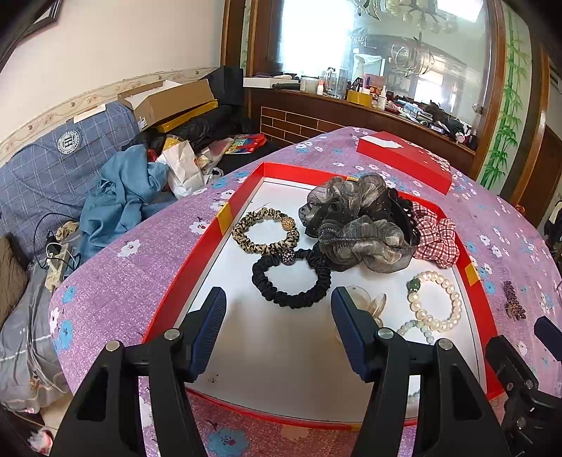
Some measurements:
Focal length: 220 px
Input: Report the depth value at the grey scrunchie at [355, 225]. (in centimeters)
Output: Roughly 14.4 centimetres from the viewpoint.
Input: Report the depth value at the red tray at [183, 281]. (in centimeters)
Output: Roughly 13.3 centimetres from the viewpoint.
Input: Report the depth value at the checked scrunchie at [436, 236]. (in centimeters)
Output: Roughly 18.0 centimetres from the viewpoint.
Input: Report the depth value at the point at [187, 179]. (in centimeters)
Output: Roughly 75.2 centimetres from the viewpoint.
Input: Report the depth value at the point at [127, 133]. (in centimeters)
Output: Roughly 79.6 centimetres from the viewpoint.
